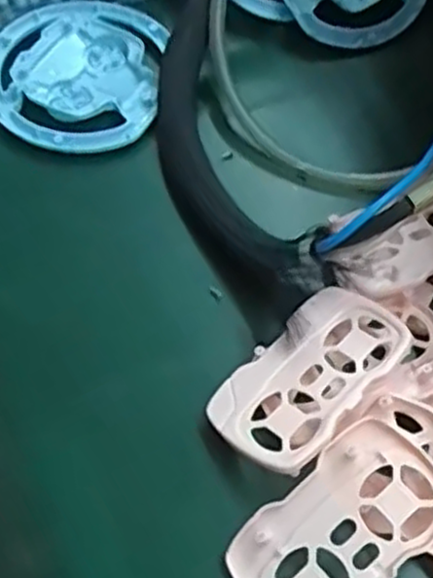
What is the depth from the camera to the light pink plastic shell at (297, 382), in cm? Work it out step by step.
Edges: (382, 306), (237, 451)
Real size parallel to the image plane ≈ 8.8 cm
Apparent size = √((382 - 237)² + (451 - 306)²) = 205 px
Focal length ≈ 760 px
Distance = focal length · real size / apparent size = 760 · 8.8 / 205 = 32.6 cm
